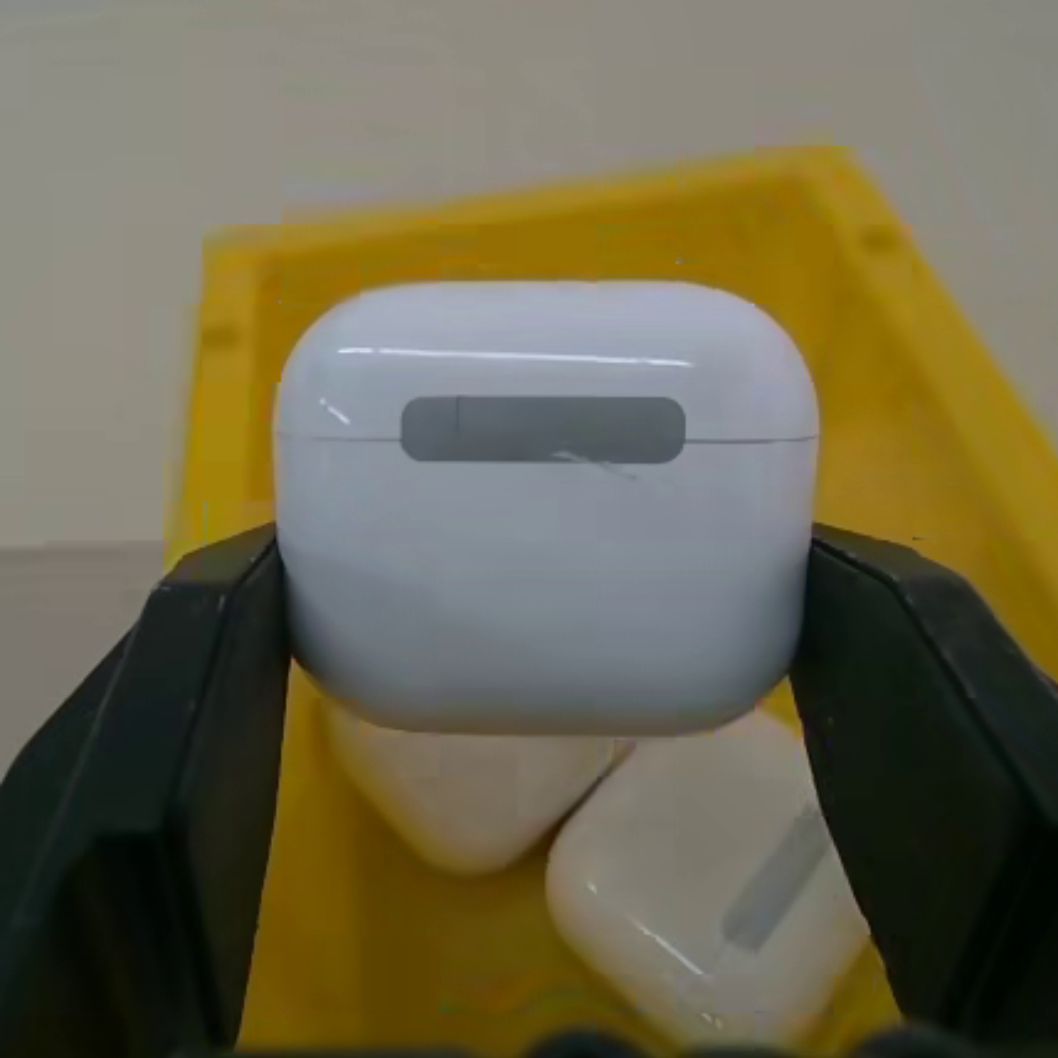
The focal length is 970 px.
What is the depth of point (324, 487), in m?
0.087
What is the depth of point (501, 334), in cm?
8.7
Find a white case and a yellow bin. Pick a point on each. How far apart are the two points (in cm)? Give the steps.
White case: at (546, 501), depth ≈ 8.5 cm
Yellow bin: at (930, 353), depth ≈ 13.5 cm
Gap in the image plane ≈ 6.3 cm
Depth gap = 13.5 − 8.5 = 5.0 cm
Total distance = √(gap in the image plane² + depth gap²) = √(6.3² + 5.0²) = 8.0 cm
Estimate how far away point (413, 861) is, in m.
0.159
